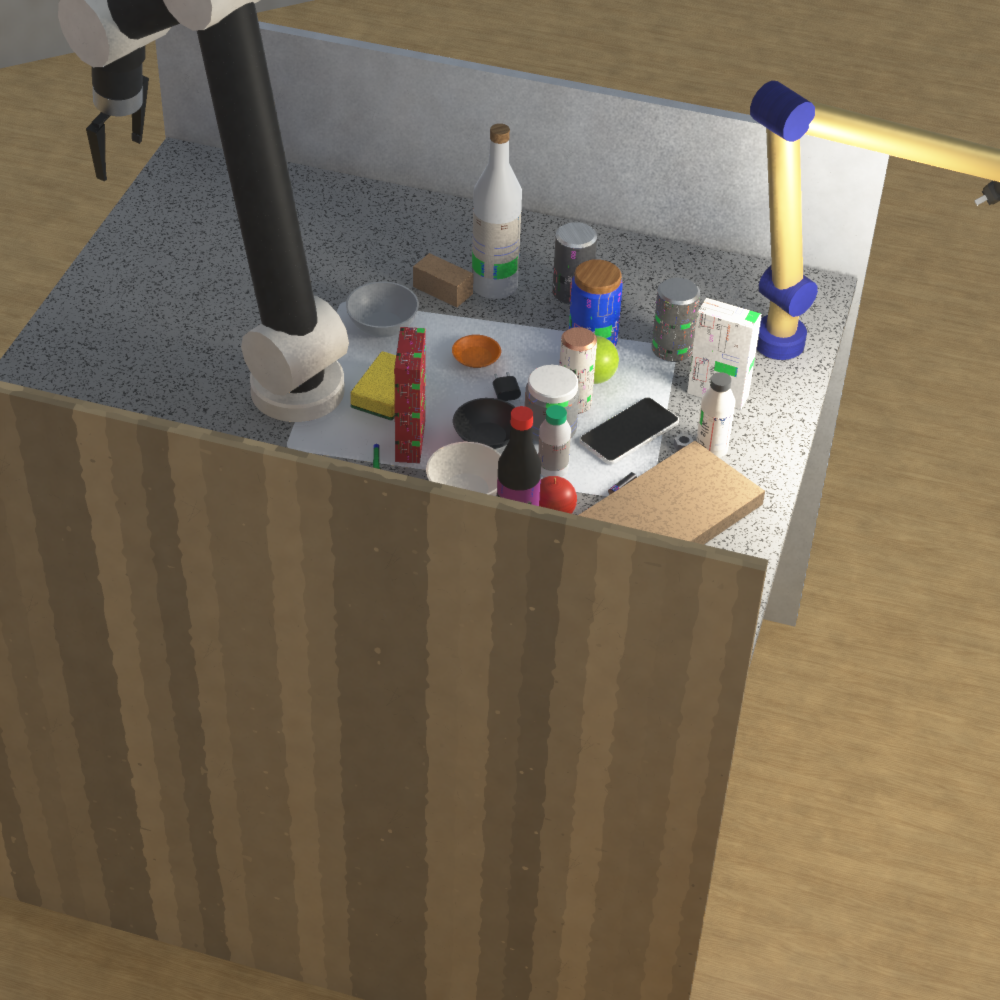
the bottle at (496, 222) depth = 313 centimeters
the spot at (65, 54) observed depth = 532 centimeters
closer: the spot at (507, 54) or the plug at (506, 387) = the plug at (506, 387)
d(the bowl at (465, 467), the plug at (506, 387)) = 18 centimeters
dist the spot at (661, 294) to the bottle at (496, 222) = 29 centimeters
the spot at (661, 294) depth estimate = 306 centimeters
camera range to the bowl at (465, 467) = 293 centimeters
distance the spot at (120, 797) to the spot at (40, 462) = 71 centimeters
